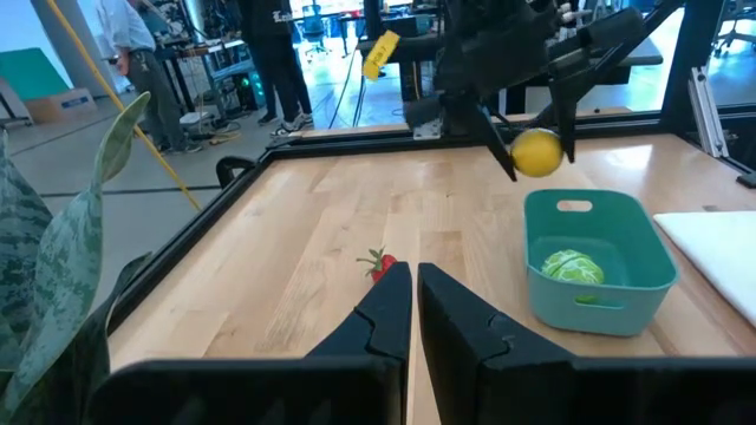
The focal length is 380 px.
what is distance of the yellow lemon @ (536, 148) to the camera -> 0.319m
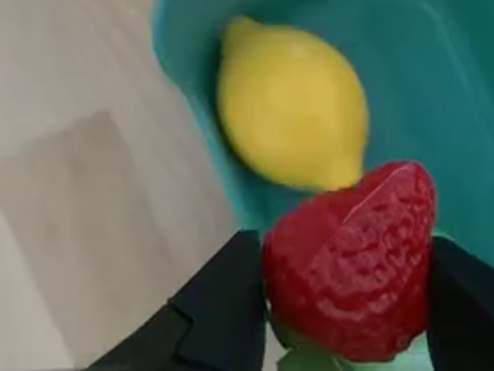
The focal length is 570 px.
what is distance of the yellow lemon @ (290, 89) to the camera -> 0.157m
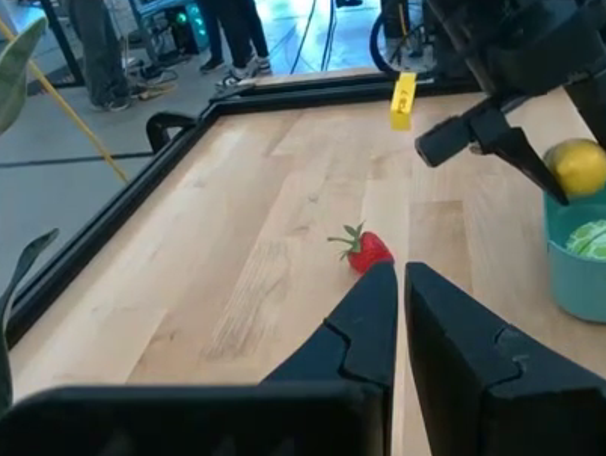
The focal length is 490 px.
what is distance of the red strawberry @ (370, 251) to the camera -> 0.372m
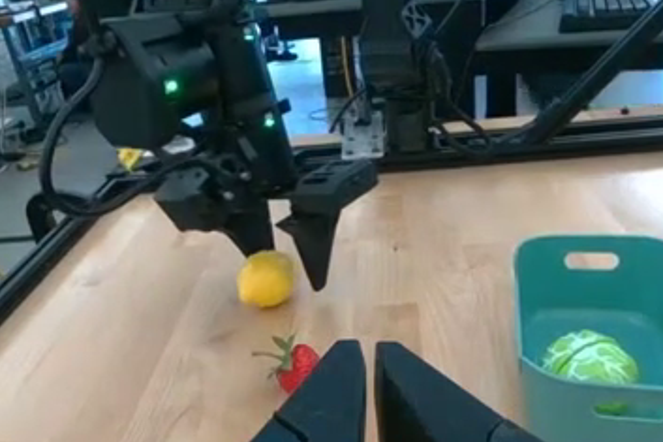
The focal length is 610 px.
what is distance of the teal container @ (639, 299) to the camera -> 0.401m
